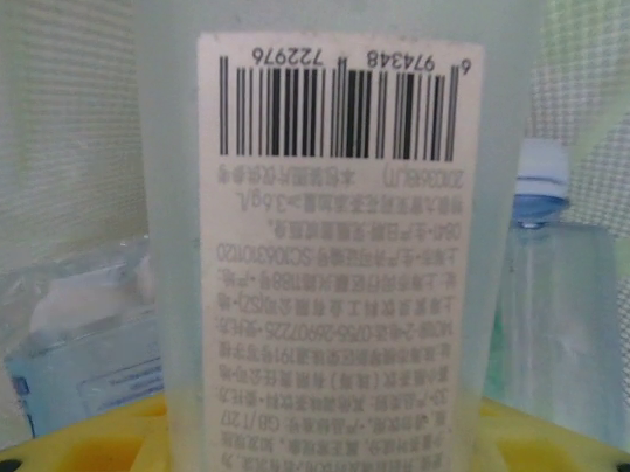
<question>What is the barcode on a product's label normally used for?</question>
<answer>It is scanned to identify the product, such as at a shop checkout.</answer>
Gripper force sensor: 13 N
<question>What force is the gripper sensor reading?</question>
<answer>13 N</answer>
<question>Could you estimate how far the point at 472,372 is from the camera?</question>
<answer>60 millimeters.</answer>
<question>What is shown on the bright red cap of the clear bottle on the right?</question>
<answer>The cap isn't red; it's white.</answer>
<question>Is the point at 435,276 further away from the camera than the point at 32,191?</question>
<answer>No.</answer>
<question>From the camera's point of view, how much farther is the point at 583,309 than the white-labelled bottle at 336,261?</question>
<answer>85 millimeters.</answer>
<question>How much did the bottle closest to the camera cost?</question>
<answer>Can't tell from the photo.</answer>
